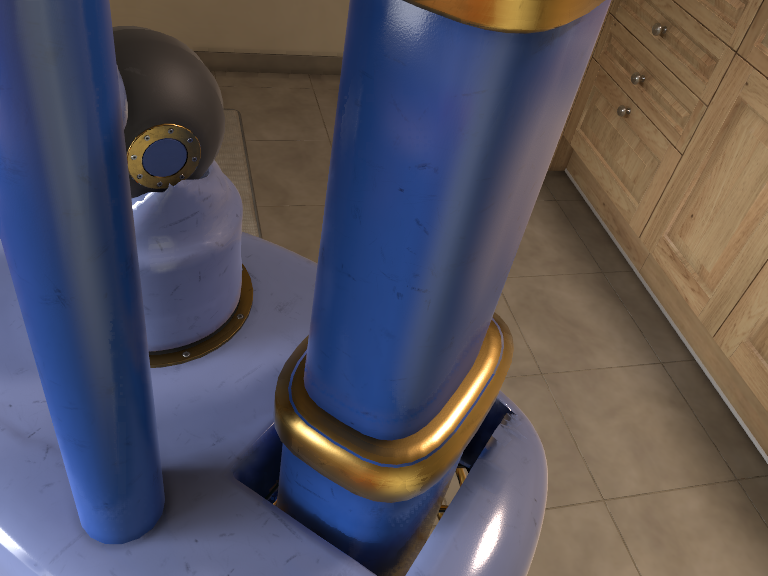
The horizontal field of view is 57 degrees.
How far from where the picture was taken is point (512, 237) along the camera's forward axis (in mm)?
367

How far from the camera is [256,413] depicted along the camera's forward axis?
520 mm

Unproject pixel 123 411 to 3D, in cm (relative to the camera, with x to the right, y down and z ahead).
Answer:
(-13.0, 6.2, 35.3)

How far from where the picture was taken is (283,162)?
2.314 meters

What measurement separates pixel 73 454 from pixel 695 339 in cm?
187.2

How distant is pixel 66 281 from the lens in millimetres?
283

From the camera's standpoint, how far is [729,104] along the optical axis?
5.549 ft

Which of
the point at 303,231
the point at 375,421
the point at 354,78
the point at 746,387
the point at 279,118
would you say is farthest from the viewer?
the point at 279,118

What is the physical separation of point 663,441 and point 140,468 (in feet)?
5.171

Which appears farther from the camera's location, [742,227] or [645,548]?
[742,227]

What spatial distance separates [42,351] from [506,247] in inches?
8.96

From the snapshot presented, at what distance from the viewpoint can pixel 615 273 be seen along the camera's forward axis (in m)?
2.163

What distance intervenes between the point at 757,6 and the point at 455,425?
1584 millimetres

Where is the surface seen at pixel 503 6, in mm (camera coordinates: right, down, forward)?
(40, -94, 236)

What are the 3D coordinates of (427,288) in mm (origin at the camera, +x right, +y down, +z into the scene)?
(20, 0, 332)

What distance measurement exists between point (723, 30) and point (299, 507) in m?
1.684

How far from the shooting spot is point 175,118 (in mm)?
433

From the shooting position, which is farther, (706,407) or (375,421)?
(706,407)

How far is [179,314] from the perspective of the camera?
20.46 inches

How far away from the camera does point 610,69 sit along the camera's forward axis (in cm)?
214.4

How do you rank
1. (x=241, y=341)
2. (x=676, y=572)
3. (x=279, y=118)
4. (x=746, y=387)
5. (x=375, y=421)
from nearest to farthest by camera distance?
(x=375, y=421)
(x=241, y=341)
(x=676, y=572)
(x=746, y=387)
(x=279, y=118)

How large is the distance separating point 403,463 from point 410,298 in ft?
0.397

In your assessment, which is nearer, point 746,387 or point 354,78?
point 354,78
